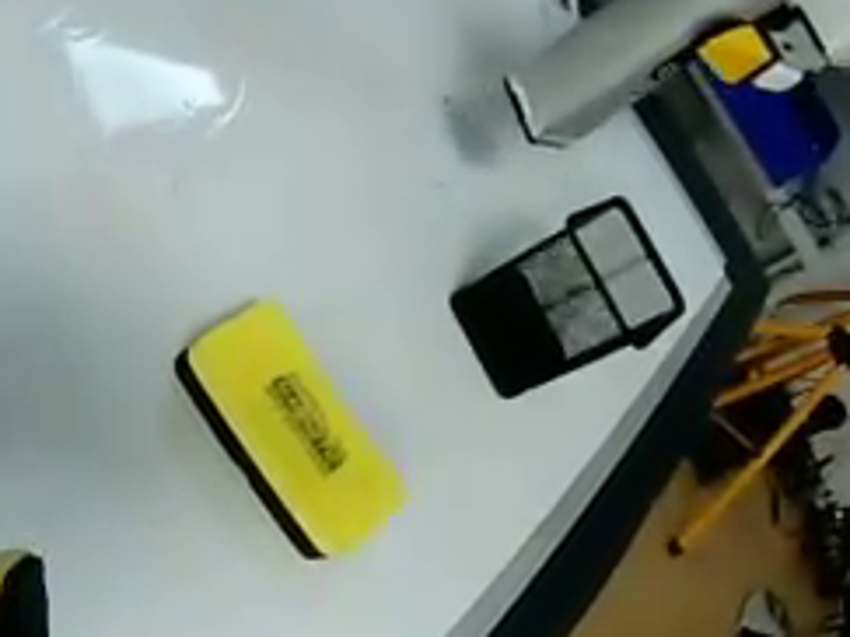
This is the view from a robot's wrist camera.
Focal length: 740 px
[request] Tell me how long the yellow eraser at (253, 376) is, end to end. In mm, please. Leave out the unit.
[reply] 108
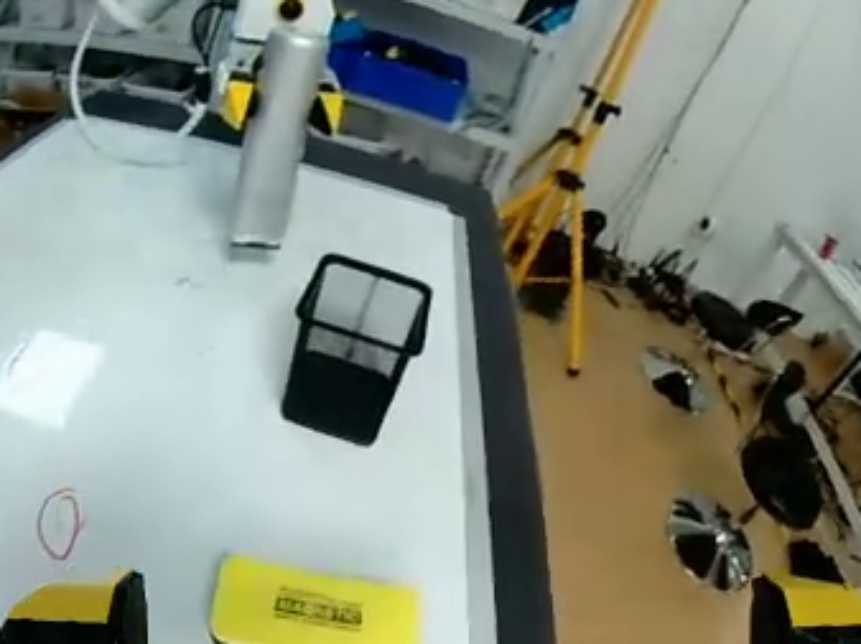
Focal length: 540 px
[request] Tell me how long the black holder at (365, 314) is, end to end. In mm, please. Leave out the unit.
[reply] 121
